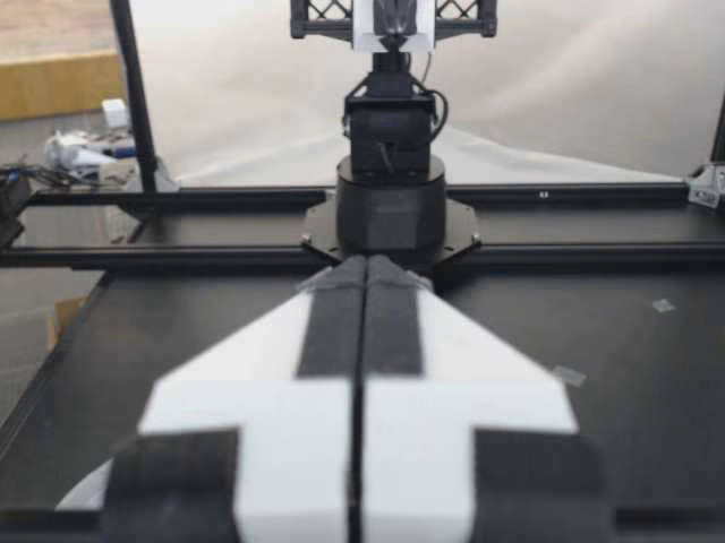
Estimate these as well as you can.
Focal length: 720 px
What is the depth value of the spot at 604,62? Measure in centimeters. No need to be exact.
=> 98 cm.
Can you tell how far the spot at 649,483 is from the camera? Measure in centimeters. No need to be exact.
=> 51 cm.
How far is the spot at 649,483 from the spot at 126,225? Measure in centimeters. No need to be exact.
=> 73 cm.
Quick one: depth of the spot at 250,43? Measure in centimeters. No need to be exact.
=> 96 cm.
